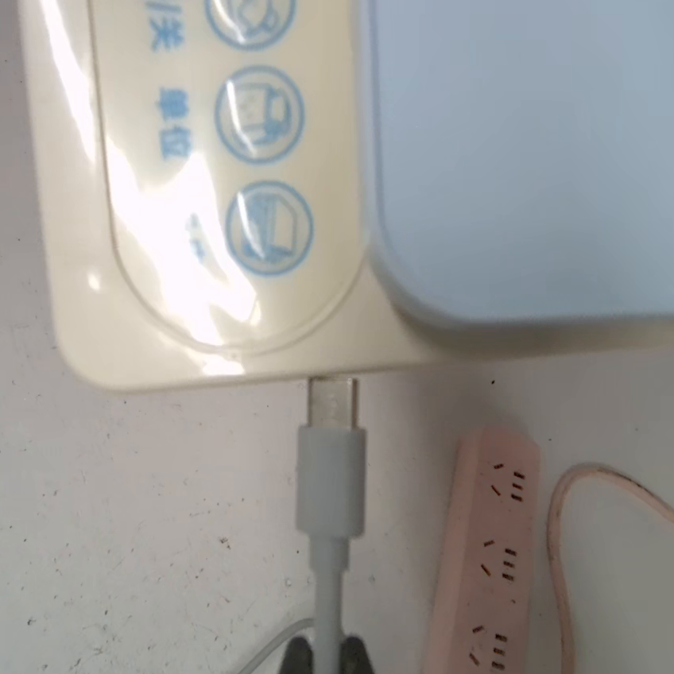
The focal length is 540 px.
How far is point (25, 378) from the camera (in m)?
0.270
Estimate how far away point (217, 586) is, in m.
0.272
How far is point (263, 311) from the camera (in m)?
0.081
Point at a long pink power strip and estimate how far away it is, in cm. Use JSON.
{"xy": [478, 627], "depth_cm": 28.2}
